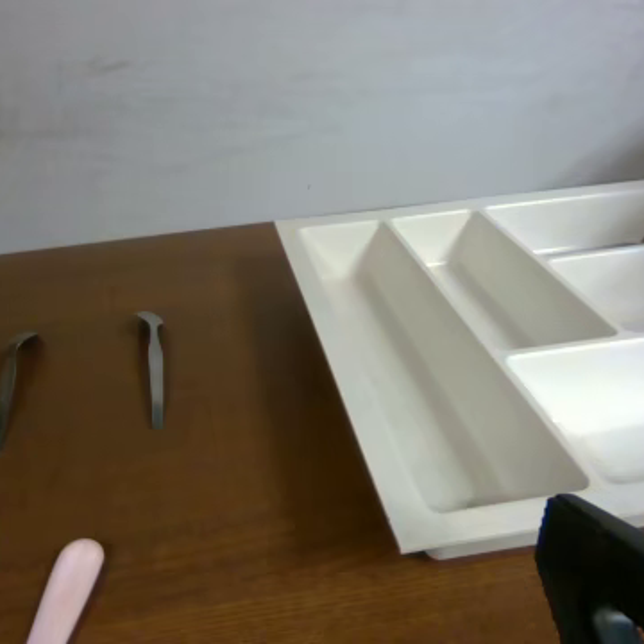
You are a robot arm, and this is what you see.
> Is the pink handle at pixel (77, 566) leftwards compared to the claw?
[1] No
[2] Yes
2
> Left or right of the claw is the tray at pixel (566, 358)?
[1] left
[2] right
2
> gripper pushed 5.6 centimeters where it points... still short of the pink handle at pixel (77, 566)?
[1] Yes
[2] No
1
